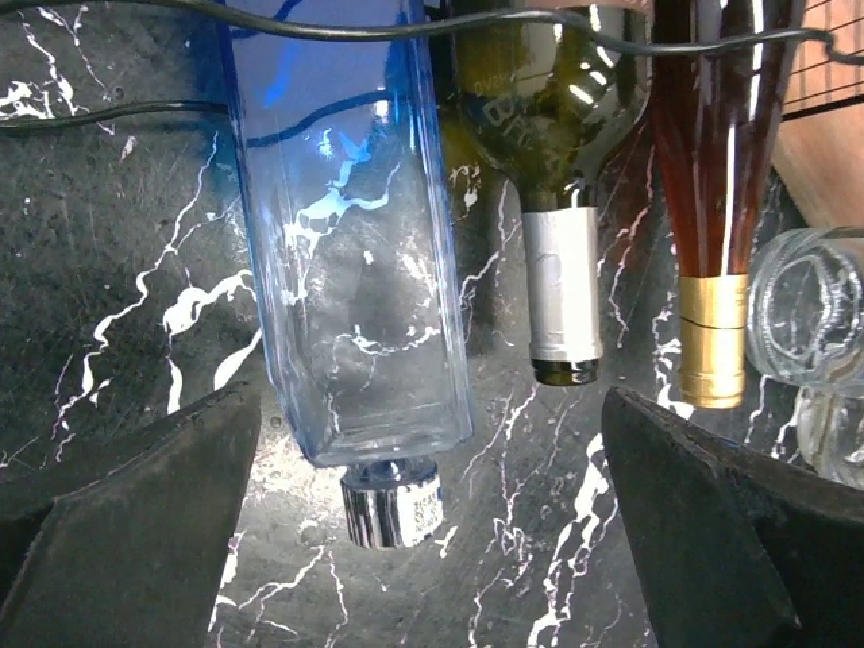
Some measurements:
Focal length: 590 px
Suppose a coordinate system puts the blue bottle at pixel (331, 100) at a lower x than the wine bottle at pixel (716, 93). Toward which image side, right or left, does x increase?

right

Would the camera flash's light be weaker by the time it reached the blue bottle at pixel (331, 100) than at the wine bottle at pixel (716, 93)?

no

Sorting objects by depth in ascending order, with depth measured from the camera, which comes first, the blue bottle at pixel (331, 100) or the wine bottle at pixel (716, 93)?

the blue bottle

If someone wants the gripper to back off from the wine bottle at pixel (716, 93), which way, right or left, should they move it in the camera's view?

left

